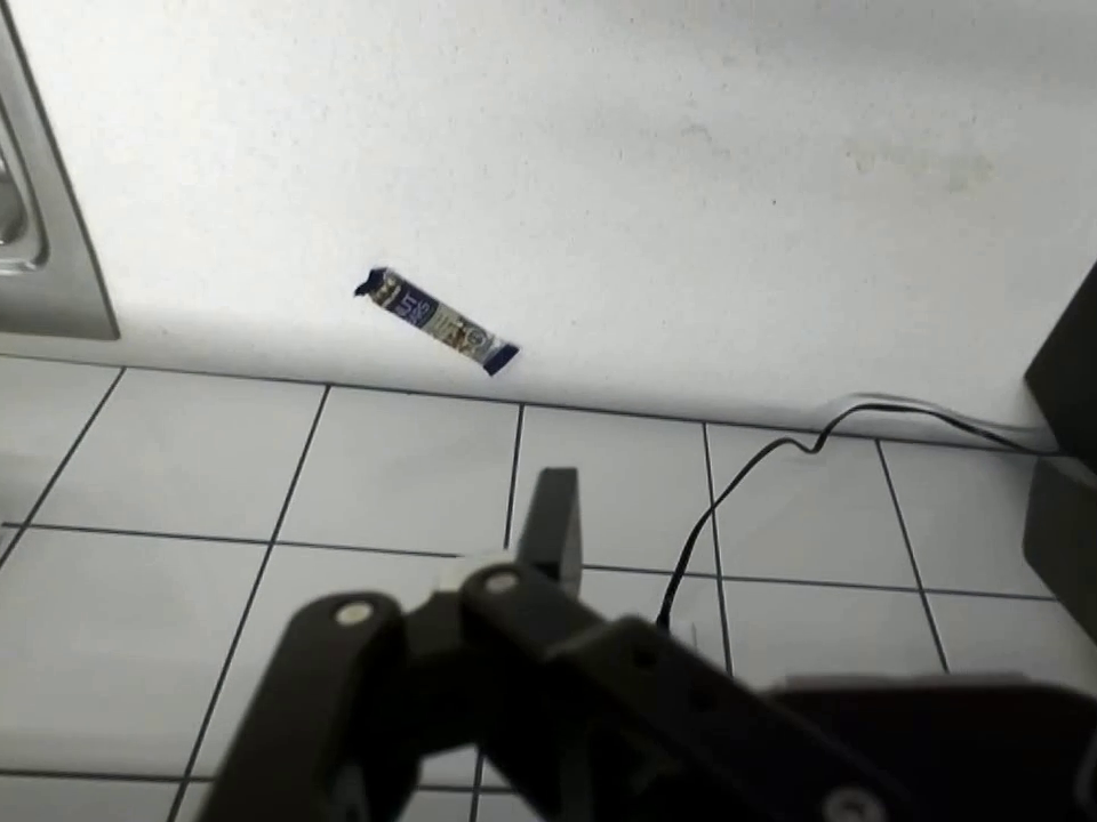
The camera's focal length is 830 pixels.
One of the smooth white tiles measures 198 mm across.
